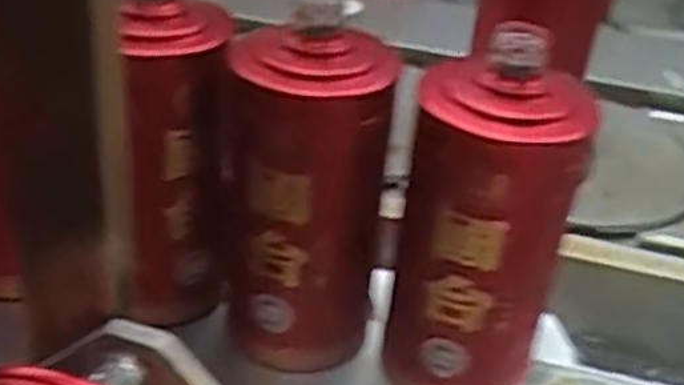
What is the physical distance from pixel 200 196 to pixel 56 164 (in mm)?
177

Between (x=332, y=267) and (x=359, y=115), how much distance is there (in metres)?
0.086

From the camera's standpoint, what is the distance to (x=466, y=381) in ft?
1.565

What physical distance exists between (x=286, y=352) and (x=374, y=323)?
0.191ft

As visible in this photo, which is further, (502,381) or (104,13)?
(502,381)

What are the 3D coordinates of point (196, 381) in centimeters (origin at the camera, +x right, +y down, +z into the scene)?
(-5.5, 7.1, 33.2)

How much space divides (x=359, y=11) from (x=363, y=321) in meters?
0.417

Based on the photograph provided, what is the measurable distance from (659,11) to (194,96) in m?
0.603

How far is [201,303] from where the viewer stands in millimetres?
538

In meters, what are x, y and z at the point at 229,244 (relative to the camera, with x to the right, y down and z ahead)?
(-0.067, 0.031, 0.528)

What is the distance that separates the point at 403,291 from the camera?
496 millimetres

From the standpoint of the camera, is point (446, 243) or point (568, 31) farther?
point (568, 31)

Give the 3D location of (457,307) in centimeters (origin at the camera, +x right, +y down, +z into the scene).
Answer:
(5.9, 5.8, 45.7)

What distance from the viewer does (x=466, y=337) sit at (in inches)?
17.84

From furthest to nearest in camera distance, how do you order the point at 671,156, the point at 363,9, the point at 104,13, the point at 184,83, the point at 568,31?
the point at 363,9
the point at 671,156
the point at 568,31
the point at 184,83
the point at 104,13

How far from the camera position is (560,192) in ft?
1.398

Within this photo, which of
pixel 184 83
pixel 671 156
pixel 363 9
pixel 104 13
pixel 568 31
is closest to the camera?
pixel 104 13

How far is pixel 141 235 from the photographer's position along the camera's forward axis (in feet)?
1.606

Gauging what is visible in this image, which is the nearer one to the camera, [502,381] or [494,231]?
[494,231]

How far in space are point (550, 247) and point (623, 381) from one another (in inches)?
5.47

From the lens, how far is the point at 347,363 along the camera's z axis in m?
0.515

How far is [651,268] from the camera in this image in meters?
0.564

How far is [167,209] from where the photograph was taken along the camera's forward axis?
491 millimetres
